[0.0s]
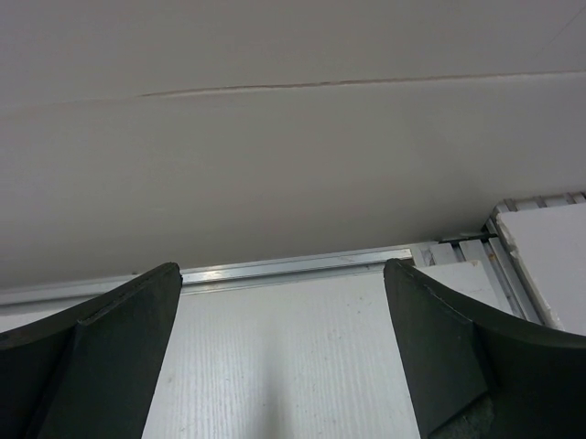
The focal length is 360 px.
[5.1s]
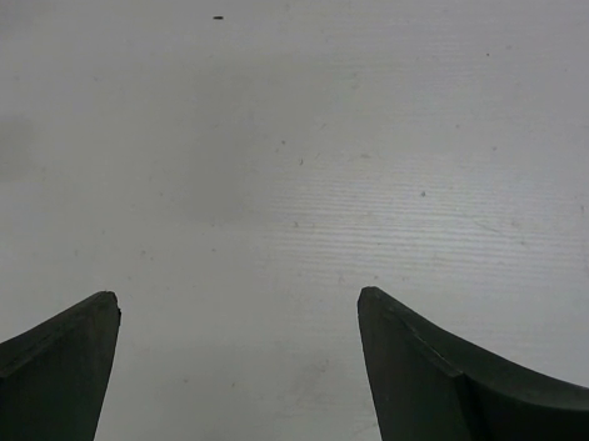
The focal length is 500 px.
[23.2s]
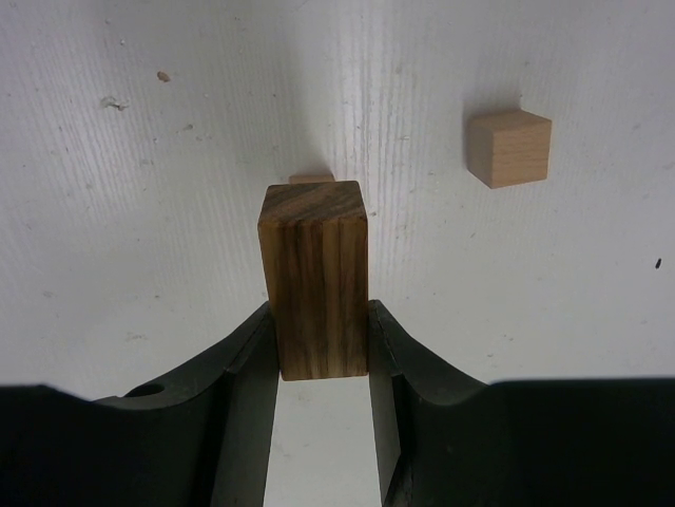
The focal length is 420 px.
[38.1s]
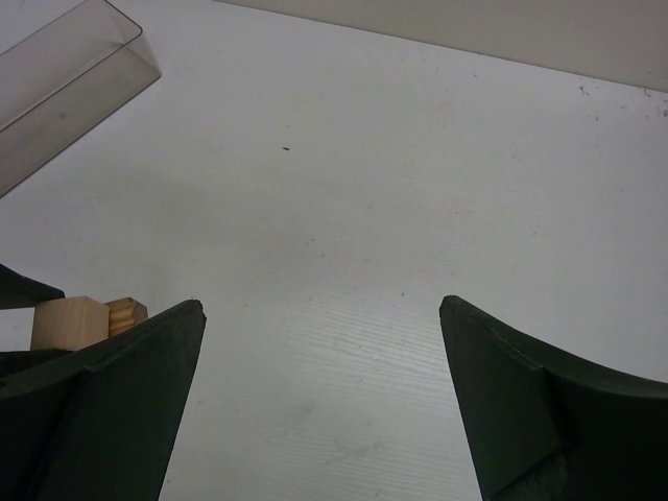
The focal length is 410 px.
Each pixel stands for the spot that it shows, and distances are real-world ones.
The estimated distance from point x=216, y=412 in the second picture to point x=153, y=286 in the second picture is 0.10m.
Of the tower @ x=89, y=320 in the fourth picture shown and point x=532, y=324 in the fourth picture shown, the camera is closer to the tower @ x=89, y=320 in the fourth picture shown.
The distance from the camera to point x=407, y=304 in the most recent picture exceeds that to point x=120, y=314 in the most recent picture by 0.12m.
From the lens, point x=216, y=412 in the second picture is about 0.33m away.
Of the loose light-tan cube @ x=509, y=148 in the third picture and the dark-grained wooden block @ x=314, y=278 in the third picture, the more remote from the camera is the loose light-tan cube.
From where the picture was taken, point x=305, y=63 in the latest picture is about 0.49m away.
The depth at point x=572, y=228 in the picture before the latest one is 0.26m.
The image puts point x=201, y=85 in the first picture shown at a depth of 0.22m.
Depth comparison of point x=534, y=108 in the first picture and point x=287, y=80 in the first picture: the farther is point x=534, y=108 in the first picture.
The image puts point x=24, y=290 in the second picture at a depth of 0.35m.
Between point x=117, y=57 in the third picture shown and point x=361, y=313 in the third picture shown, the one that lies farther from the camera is point x=117, y=57 in the third picture shown.
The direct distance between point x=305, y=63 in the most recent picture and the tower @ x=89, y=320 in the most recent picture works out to 0.37m.
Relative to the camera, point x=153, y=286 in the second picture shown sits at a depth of 0.34m.
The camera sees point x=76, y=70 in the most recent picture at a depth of 0.47m.
